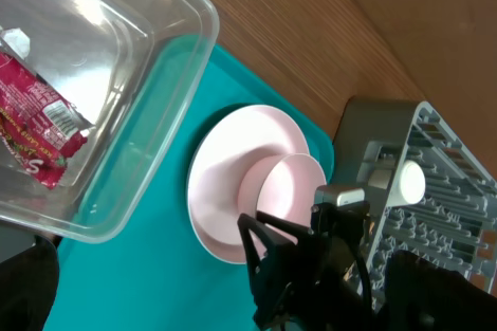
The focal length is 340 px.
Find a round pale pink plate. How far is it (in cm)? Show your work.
Location: (256, 134)
Edge pixels: (199, 241), (277, 109)
Apparent size = √((277 - 199)² + (241 - 109)²) = 153 px
Physical size ≈ 17.6 cm
Depth = focal length × physical size / apparent size = 340 × 17.6 / 153 = 39.1 cm
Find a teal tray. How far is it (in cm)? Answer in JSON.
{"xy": [145, 282], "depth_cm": 35.4}
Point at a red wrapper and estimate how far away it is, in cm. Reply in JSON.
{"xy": [33, 115], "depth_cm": 25.9}
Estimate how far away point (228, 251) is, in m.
0.40
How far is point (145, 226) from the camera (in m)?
0.35
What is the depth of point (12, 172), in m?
0.27
